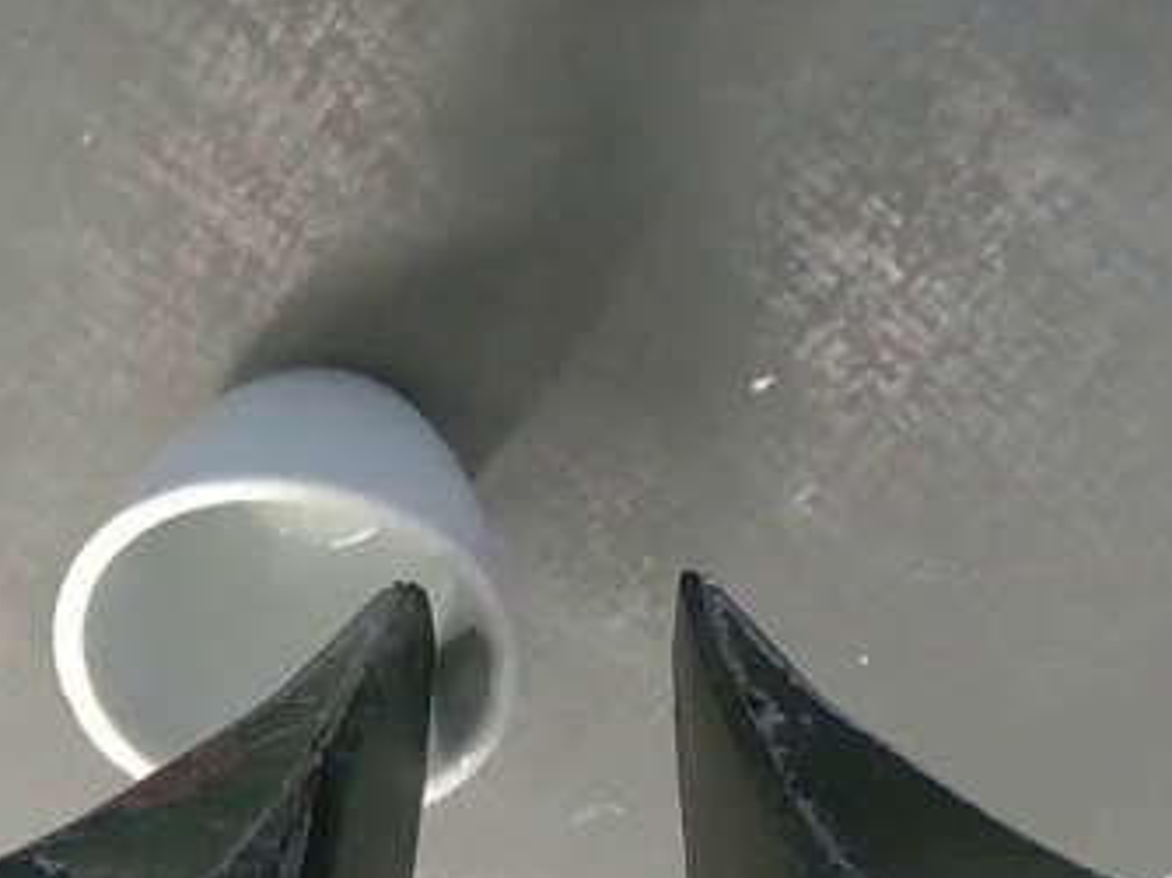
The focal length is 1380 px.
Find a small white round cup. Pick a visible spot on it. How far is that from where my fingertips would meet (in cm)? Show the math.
Where the fingertips would meet: at (553, 614), depth ≈ 14.9 cm
Small white round cup: at (302, 494), depth ≈ 13.3 cm
Ahead = object depth - fingertip depth = 13.3 - 14.9 = -1.6 cm
Right of the fingertips ≈ -2.4 cm
Down from the fingertips ≈ -1.4 cm
Total distance = √(ahead² + right² + down²) = √((-1.6)² + (-2.4)² + (-1.4)²) = 3.2 cm
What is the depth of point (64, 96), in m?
0.152
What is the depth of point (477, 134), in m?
0.154
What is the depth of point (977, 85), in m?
0.151
